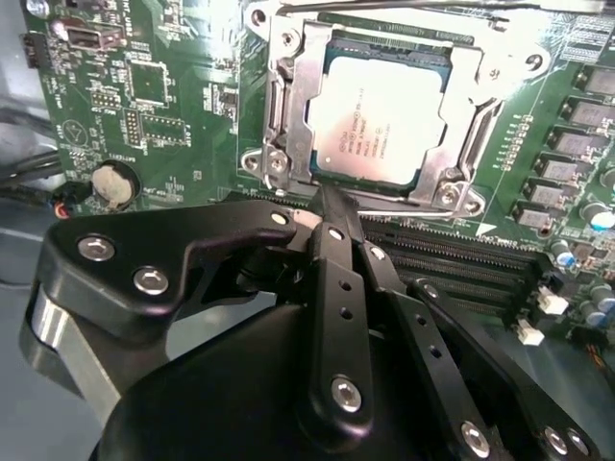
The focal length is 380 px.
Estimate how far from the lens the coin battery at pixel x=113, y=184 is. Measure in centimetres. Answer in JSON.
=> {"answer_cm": 17.9}
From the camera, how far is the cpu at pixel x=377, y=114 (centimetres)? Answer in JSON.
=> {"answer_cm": 13.8}
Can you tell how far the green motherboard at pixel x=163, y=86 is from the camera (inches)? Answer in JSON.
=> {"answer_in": 6.1}
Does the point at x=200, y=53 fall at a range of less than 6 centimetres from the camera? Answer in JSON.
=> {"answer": false}
